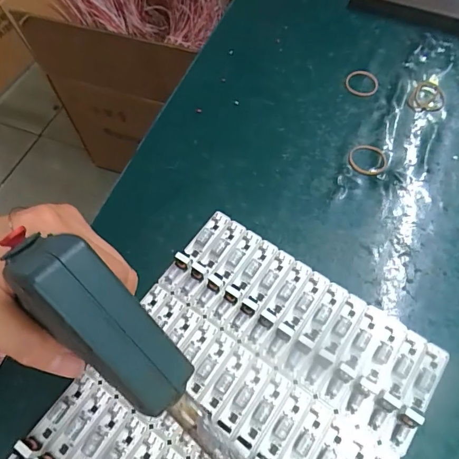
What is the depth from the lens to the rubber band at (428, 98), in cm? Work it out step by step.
Edge pixels: (407, 99), (445, 99)
Real size across the line of sight ~ 3.5 cm
Size in pixels = 445 - 407 = 38 px
Focal length ~ 390 px
Depth = focal length * real size / size in pixels = 390 * 3.5 / 38 = 35.9 cm
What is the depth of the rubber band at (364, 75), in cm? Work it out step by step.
Edge pixels: (344, 83), (378, 83)
Real size across the line of sight ~ 3.3 cm
Size in pixels = 378 - 344 = 34 px
Depth = focal length * real size / size in pixels = 390 * 3.3 / 34 = 37.9 cm
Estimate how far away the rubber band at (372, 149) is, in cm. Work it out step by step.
Edge pixels: (347, 160), (387, 160)
Real size across the line of sight ~ 3.4 cm
Size in pixels = 387 - 347 = 40 px
Depth = focal length * real size / size in pixels = 390 * 3.4 / 40 = 33.1 cm
